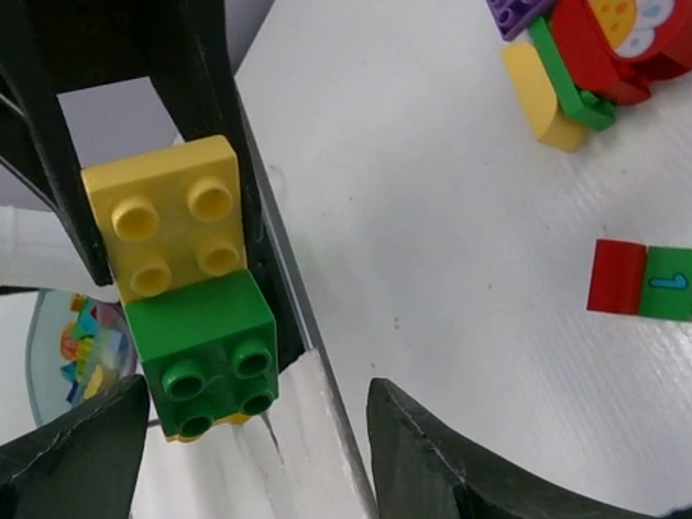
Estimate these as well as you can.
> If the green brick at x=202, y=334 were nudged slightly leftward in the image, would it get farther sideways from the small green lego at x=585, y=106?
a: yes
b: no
a: yes
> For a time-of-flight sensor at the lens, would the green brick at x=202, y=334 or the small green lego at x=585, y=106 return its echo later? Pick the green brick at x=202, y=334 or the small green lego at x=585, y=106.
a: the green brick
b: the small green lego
b: the small green lego
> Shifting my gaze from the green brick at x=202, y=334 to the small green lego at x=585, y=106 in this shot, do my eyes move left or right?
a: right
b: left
a: right
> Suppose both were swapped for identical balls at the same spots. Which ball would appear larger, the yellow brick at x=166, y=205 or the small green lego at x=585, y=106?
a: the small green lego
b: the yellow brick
b: the yellow brick
